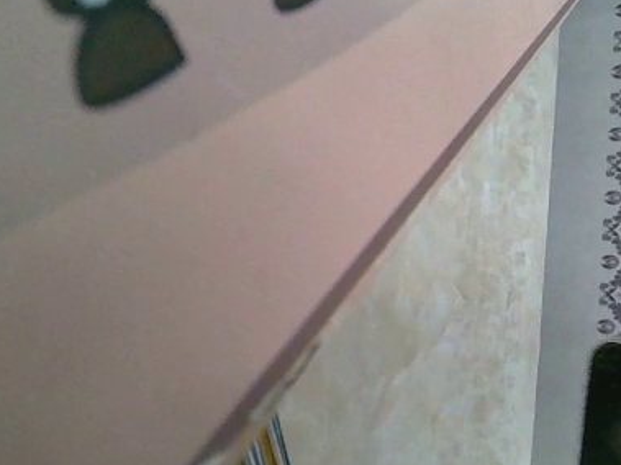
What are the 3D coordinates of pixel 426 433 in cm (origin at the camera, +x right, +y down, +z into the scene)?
(5.6, 9.6, 30.2)

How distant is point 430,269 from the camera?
0.984 ft

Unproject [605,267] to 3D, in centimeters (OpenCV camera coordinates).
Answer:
(27.0, 3.2, 58.2)

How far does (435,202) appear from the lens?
30.5 centimetres

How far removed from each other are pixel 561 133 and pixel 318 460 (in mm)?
504

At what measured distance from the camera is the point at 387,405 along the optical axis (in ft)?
0.855

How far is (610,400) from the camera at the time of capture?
0.134m

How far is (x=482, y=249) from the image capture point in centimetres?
37.7

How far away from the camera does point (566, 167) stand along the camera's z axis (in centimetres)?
61.5

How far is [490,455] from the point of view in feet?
1.325

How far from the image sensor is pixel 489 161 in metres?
0.382

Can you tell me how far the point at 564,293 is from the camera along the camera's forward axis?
23.43 inches

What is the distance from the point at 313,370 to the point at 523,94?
1.046 ft

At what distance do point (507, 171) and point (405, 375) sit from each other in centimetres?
19.6

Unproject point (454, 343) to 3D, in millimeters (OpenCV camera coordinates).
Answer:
(76, 58, 334)
